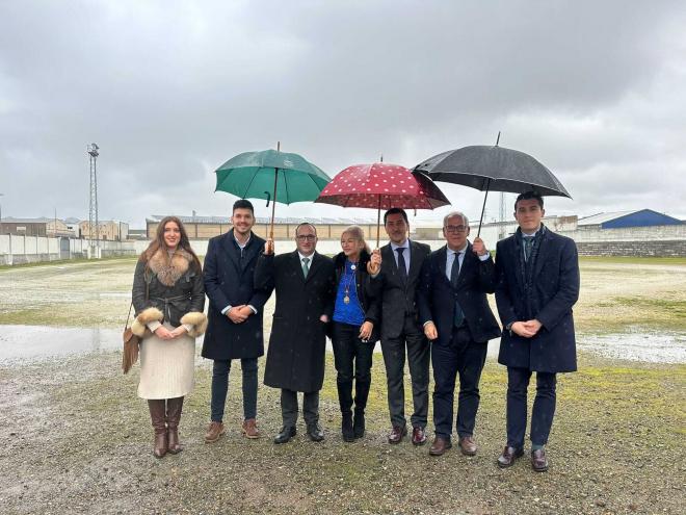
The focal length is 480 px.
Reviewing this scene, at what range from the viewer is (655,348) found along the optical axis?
27.5 ft

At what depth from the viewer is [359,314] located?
4.26 metres

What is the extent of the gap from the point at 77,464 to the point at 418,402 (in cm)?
287

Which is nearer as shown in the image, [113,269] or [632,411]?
[632,411]

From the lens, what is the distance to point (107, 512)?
10.5 ft

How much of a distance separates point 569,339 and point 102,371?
6020mm

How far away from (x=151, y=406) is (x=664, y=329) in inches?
414

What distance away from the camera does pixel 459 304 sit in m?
4.06

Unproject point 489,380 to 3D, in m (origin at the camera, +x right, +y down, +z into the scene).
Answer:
(1.92, 1.61, 6.30)

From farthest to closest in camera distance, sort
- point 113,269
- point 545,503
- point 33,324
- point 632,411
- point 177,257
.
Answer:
point 113,269 → point 33,324 → point 632,411 → point 177,257 → point 545,503

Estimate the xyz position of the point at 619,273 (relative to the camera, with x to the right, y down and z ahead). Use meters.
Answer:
(15.05, 0.85, 26.08)

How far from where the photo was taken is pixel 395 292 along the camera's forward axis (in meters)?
4.23

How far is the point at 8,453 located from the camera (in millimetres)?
4121

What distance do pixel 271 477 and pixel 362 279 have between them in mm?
1747

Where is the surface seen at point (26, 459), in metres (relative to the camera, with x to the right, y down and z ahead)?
(-2.63, 1.68, 3.99)

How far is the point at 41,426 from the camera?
15.5 feet

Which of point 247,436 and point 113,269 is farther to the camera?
point 113,269

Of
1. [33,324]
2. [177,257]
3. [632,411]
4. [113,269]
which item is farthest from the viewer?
[113,269]

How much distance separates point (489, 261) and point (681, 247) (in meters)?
45.8

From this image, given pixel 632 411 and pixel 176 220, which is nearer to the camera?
pixel 176 220

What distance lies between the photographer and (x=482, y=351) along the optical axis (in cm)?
410

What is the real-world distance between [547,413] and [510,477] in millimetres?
582

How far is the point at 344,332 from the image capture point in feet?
14.0
